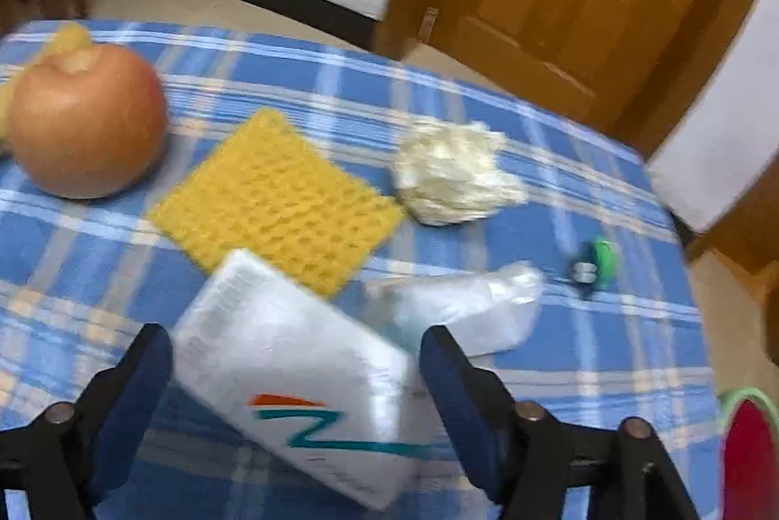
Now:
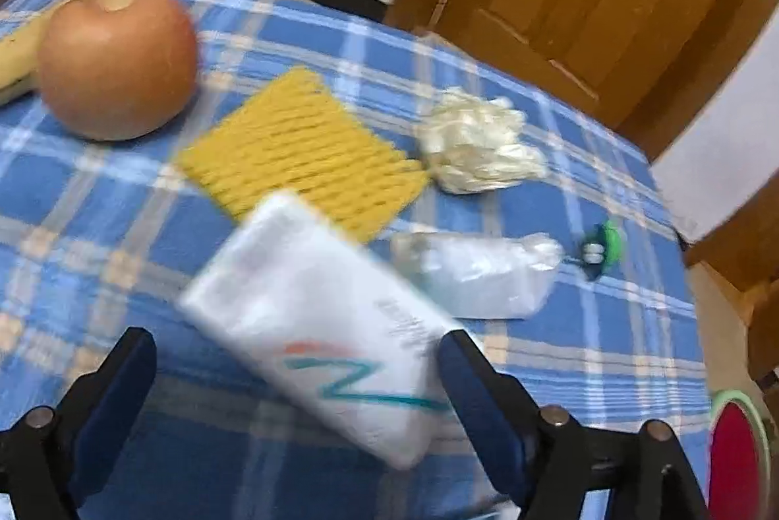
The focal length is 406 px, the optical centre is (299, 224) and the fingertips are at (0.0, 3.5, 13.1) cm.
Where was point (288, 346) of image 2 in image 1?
[257, 398]
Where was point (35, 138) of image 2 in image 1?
[18, 197]
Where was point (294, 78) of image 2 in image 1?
[262, 121]
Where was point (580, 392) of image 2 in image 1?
[575, 416]
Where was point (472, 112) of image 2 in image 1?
[445, 142]
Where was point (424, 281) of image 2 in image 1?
[392, 330]
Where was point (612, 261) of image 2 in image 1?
[606, 277]
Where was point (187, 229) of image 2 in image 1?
[162, 285]
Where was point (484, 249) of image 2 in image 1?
[457, 290]
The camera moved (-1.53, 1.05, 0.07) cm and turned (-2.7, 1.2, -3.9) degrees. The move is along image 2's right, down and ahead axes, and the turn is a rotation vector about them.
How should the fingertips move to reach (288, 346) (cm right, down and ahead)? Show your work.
Match in image 1: (257, 398)
Lens distortion: small
Corrected for the turn = (257, 398) rotated by (2.7, -1.2, 3.9) degrees = (238, 373)
Parallax in x = 238 - 288 = -50 px
Pixels from centre = 238 - 299 = -61 px
Depth = (focal length × move right - pixels from centre × move ahead) / parallax = (406 × (-1.53) - (-61) × 0.07) / (-50) = (-621.18 - (-4.27)) / (-50) = -616.91 / (-50) = 12.3 cm
Right of the camera = (x - centre x) × depth / focal length = (288 - 299) × 12.3 / 406 = -0.3 cm
Down from the camera = (y - centre y) × depth / focal length = (346 - 224) × 12.3 / 406 = 3.7 cm
Offset = (right, down, depth) - fingertips = (-0.3, 3.7, 12.3) - (0.0, 3.5, 13.1) = (-0.3, 0.2, -0.8) cm
Between the fingers? yes
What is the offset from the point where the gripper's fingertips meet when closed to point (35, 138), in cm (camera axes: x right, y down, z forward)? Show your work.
Match in image 1: (18, 197)
Lens distortion: too large to triangulate
Depth ≈ 16.0 cm
Right of the camera ≈ -12.5 cm
Down from the camera ≈ -4.1 cm
Offset = (right, down, depth) - fingertips = (-12.5, -4.1, 16.0) - (0.0, 3.5, 13.1) = (-12.5, -7.6, 2.9) cm
Between the fingers? no
